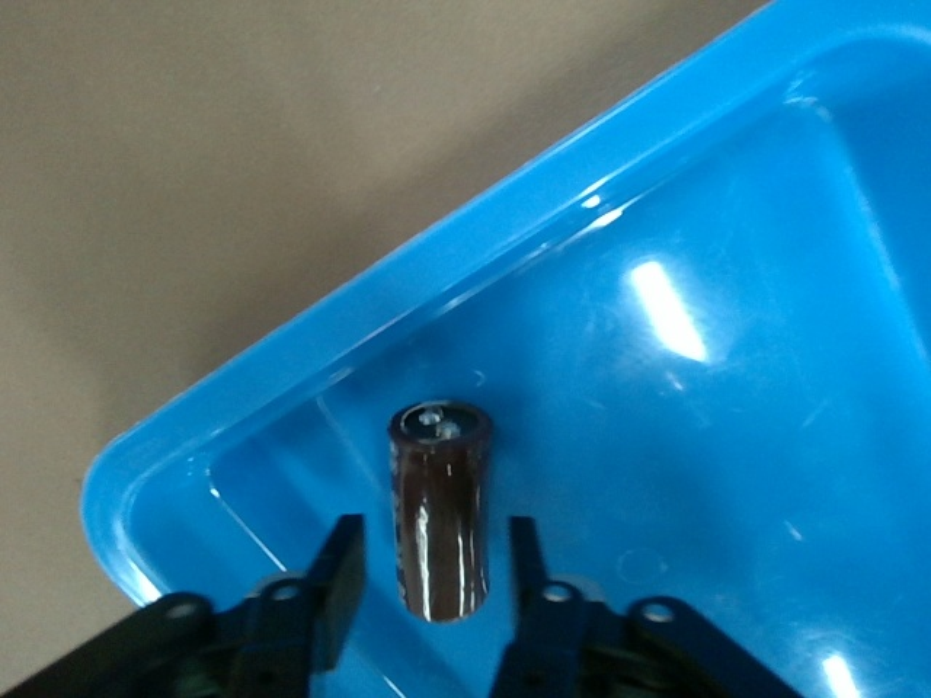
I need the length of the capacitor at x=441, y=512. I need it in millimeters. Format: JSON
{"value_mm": 62}
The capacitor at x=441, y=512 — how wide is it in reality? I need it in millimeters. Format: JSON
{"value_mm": 25}
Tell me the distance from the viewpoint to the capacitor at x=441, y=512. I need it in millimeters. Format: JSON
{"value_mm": 143}
